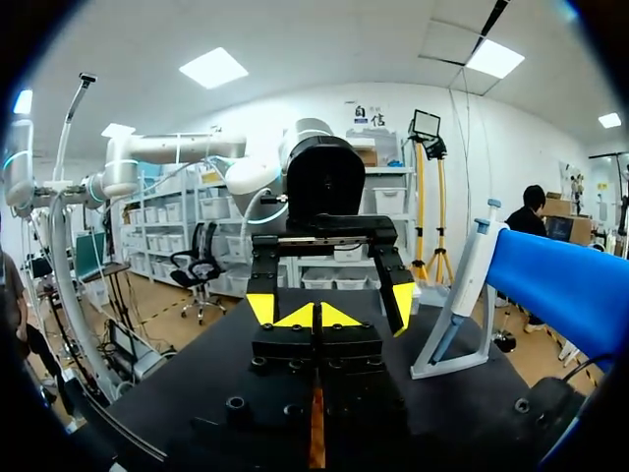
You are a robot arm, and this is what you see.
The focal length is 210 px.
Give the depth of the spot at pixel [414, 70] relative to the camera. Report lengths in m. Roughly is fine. ~1.69 m.
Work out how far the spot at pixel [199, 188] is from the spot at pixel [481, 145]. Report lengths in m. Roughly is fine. ~3.57 m.
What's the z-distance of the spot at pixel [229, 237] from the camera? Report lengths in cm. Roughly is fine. ~205 cm.
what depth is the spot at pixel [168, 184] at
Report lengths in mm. ~2244 mm.
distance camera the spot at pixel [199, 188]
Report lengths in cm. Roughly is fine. ~212 cm.
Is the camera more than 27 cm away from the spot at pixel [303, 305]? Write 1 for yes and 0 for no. 1
